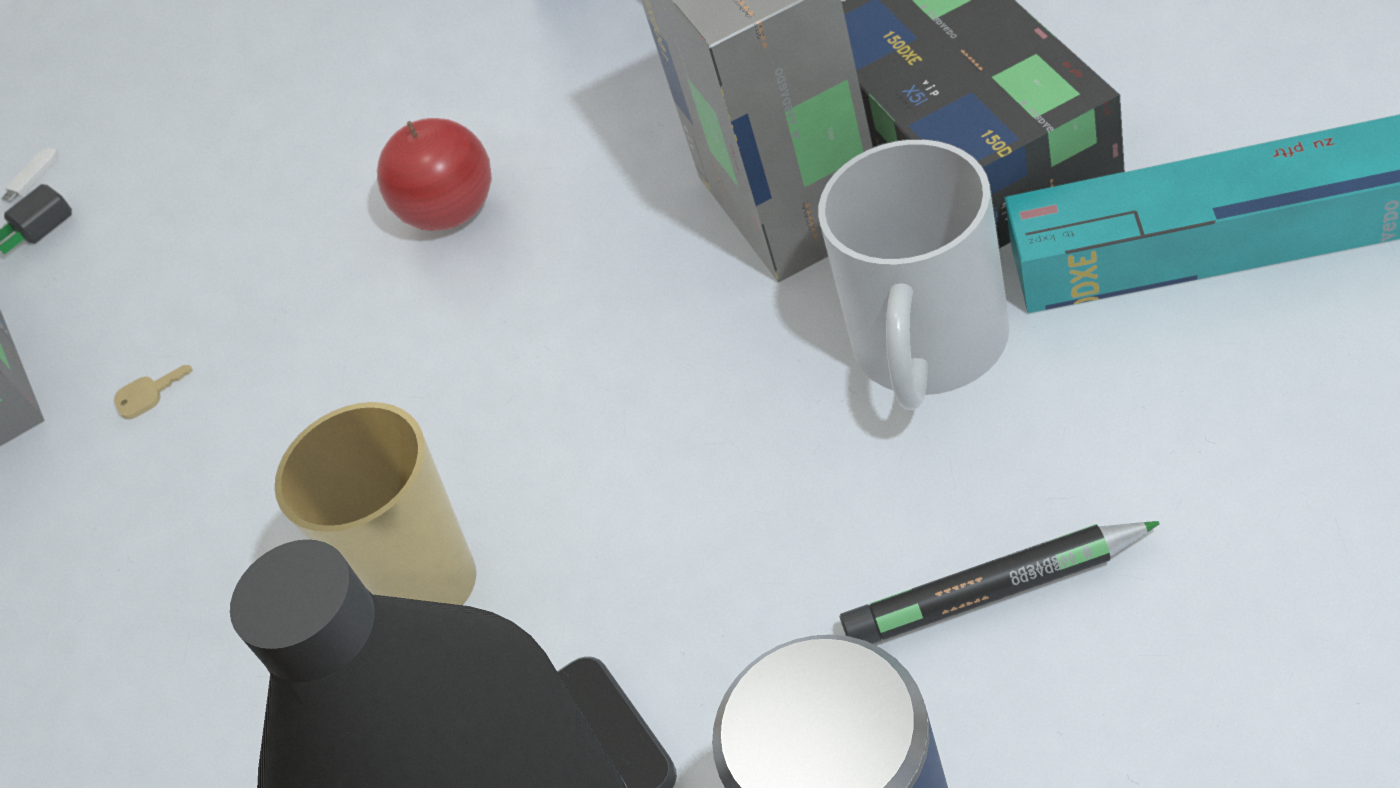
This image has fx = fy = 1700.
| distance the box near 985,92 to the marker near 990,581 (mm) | 252 |
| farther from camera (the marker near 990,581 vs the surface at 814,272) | surface at 814,272 |
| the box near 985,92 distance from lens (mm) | 817 |
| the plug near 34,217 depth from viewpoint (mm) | 1004 |
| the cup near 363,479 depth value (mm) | 763 |
